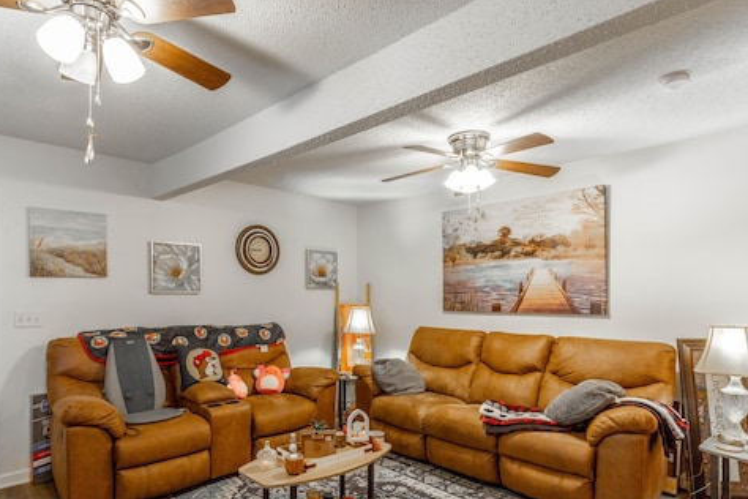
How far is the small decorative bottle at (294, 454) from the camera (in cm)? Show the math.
Endpoints: (290, 433), (302, 473)
True size ~ 21.4 cm
Size in pixels = sqrt((302 - 290)**2 + (473 - 433)**2) = 42 px
Focal length ~ 460 px
Depth = focal length * true size / size in pixels = 460 * 21.4 / 42 = 234.4 cm
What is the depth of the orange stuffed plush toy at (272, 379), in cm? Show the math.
Endpoints: (254, 379), (286, 379)
True size ~ 27.7 cm
Size in pixels = 286 - 254 = 32 px
Depth = focal length * true size / size in pixels = 460 * 27.7 / 32 = 398.2 cm
